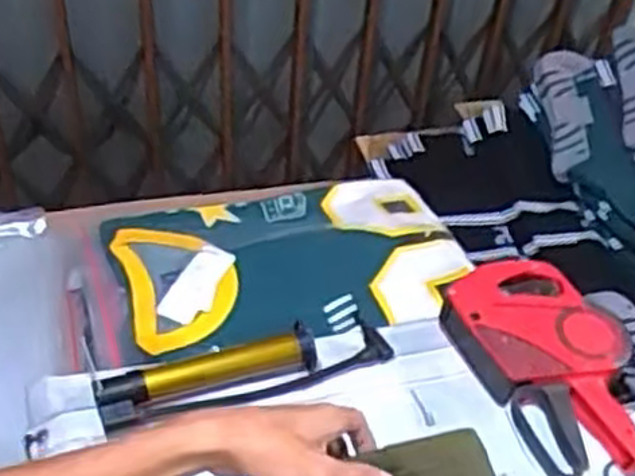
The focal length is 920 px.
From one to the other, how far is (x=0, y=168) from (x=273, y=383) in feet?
4.281

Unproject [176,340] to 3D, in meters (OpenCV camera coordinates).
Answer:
(-0.136, 0.100, 0.880)

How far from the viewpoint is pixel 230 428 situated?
567 millimetres

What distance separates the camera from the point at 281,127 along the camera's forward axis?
6.935ft

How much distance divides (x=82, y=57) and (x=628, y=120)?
1.020m

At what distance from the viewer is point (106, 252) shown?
3.218ft

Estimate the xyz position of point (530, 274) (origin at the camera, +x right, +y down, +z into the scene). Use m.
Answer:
(0.197, 0.035, 0.842)

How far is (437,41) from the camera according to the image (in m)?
2.073

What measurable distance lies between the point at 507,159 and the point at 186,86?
96.1 centimetres

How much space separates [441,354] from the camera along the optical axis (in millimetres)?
826

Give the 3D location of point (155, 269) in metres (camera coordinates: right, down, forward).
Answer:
(-0.166, 0.034, 0.942)

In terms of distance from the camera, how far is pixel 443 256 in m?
0.983

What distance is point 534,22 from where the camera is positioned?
2.145m

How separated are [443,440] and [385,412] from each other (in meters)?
0.148

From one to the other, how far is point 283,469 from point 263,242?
1.389ft

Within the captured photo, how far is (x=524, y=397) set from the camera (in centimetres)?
77.9

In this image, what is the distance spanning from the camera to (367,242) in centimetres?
99.3
